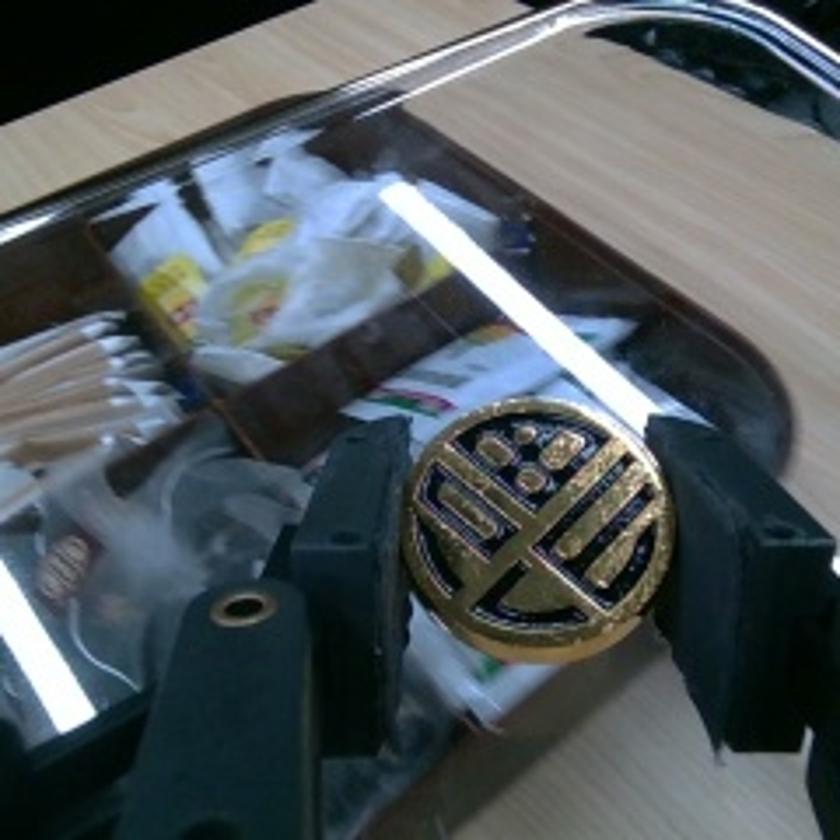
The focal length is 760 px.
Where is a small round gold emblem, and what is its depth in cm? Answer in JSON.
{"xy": [537, 540], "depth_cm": 8.6}
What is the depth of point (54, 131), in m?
0.433
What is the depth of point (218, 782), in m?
0.049
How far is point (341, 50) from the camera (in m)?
0.475
